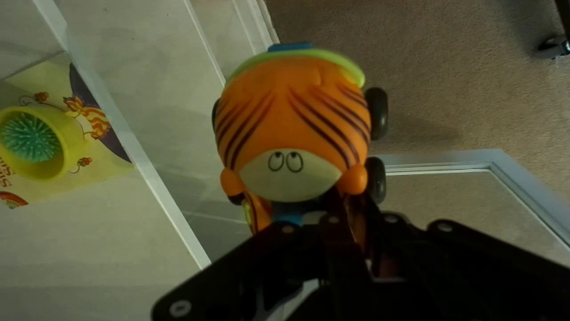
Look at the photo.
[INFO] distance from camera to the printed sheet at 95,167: 28.2 centimetres
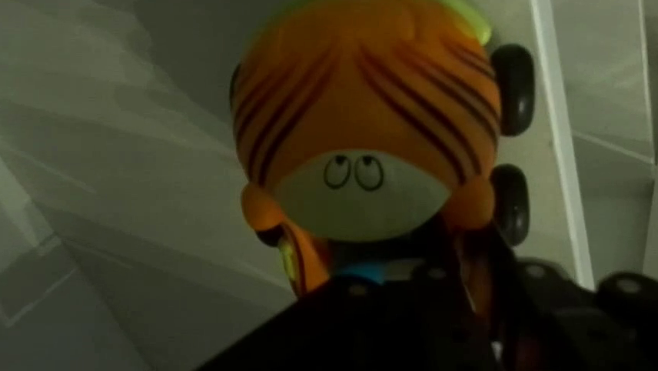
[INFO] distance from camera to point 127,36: 28.2 centimetres
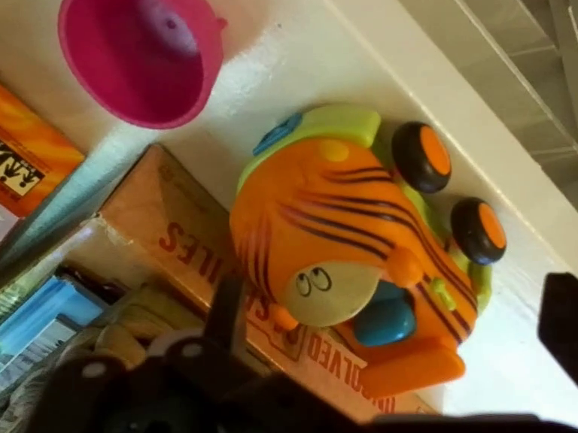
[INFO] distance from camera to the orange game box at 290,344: 27.6 centimetres
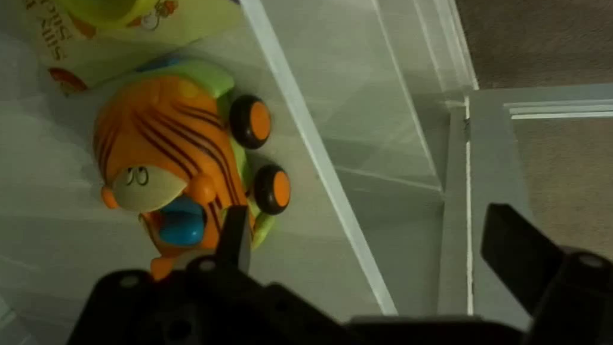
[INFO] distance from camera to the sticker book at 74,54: 26.0 centimetres
